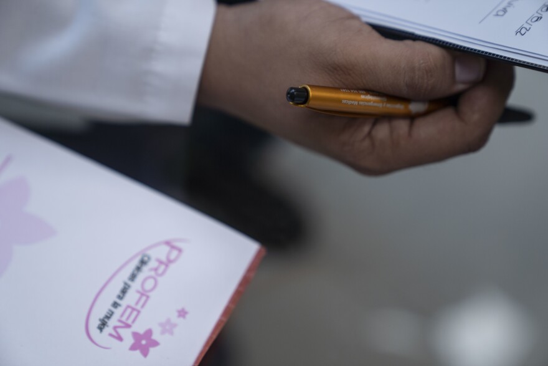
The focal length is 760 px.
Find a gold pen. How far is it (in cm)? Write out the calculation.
Location: (377, 103)
Opposite edges: (286, 96), (532, 116)
Apparent size = √((532 - 286)² + (116 - 96)²) = 247 px
True size ≈ 13.5 cm
Distance = focal length · true size / apparent size = 760 · 13.5 / 247 = 41.5 cm
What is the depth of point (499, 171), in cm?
53.1
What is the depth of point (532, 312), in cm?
47.0
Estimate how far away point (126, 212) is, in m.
0.440
